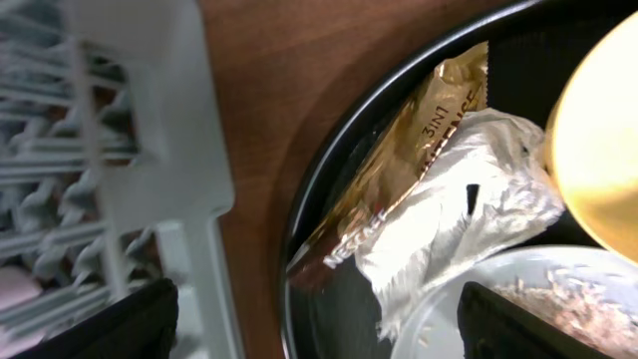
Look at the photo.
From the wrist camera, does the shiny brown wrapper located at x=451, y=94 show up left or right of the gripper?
right
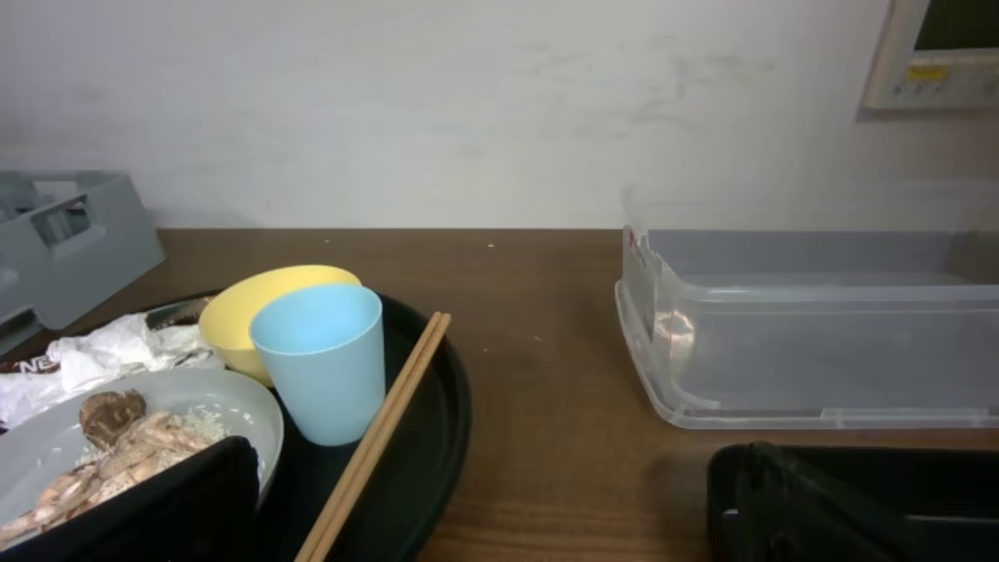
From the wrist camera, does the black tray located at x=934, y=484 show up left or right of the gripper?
right
